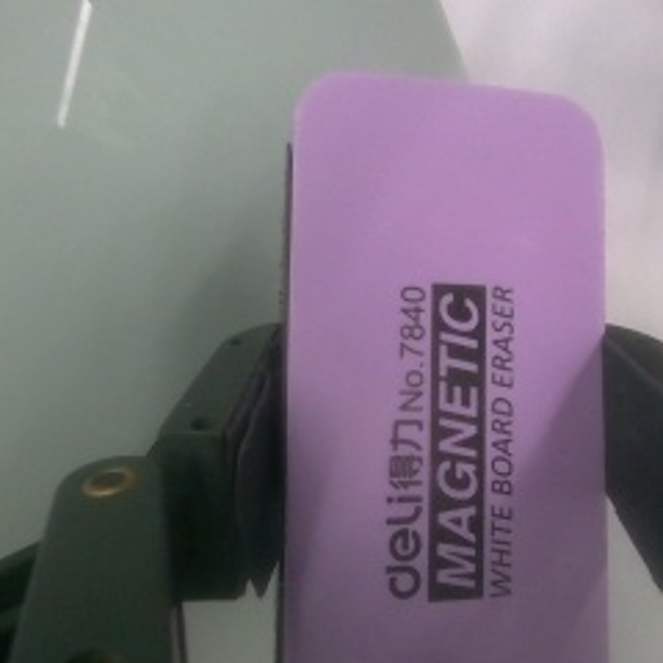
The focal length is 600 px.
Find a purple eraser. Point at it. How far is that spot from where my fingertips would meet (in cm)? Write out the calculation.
Where the fingertips would meet: pixel (429, 371), depth ≈ 11.4 cm
Purple eraser: pixel (446, 506), depth ≈ 7.7 cm
Forward = object depth - fingertip depth = 7.7 - 11.4 = -3.7 cm
Right of the fingertips ≈ -0.1 cm
Down from the fingertips ≈ 1.5 cm
Distance = √(forward² + right² + down²) = √((-3.7)² + (-0.1)² + 1.5²) = 4.0 cm
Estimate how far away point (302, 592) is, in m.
0.073
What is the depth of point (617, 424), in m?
0.082
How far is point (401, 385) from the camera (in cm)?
7.7
